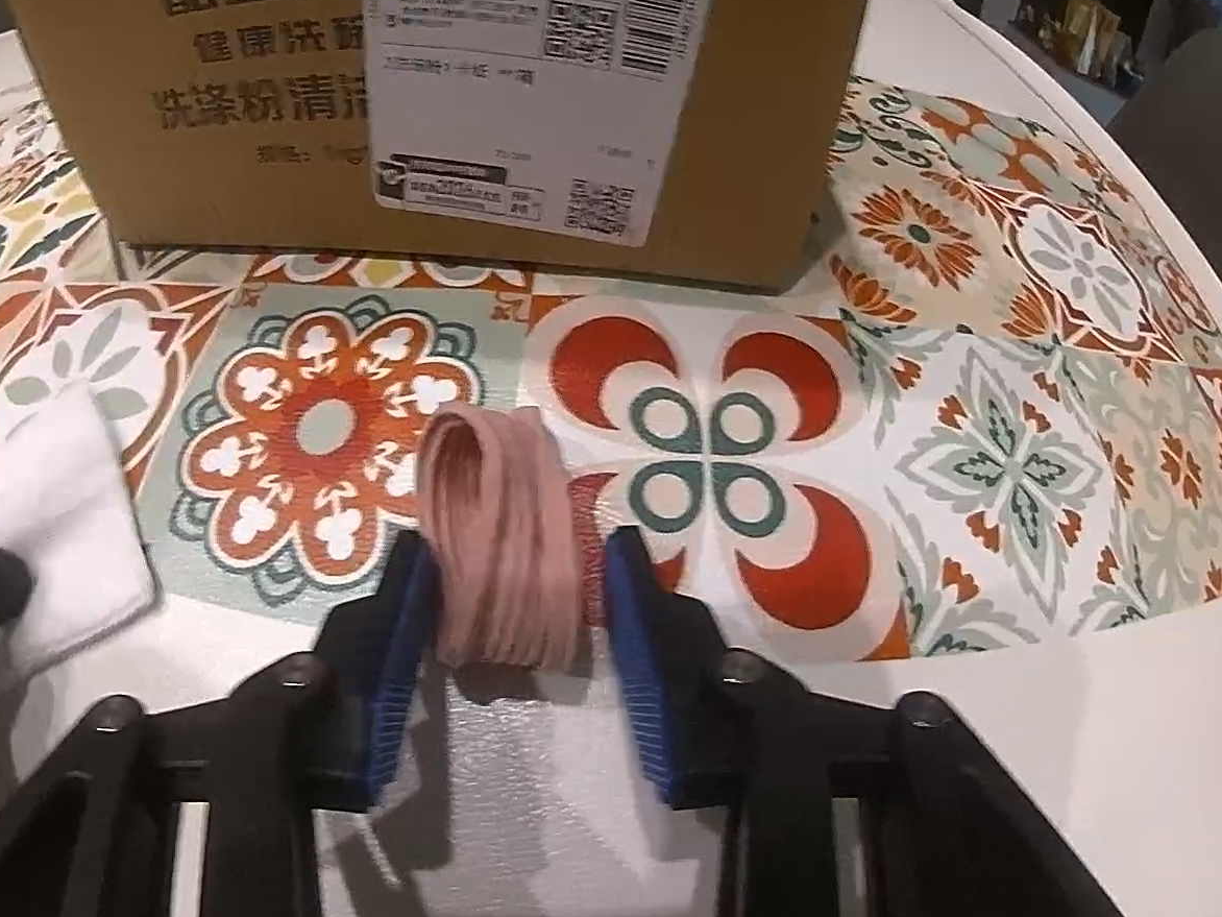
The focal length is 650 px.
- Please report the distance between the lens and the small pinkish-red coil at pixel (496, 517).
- roughly 4.1 inches
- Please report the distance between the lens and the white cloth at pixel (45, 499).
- roughly 5.4 inches
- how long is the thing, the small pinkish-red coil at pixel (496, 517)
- roughly 1.8 inches
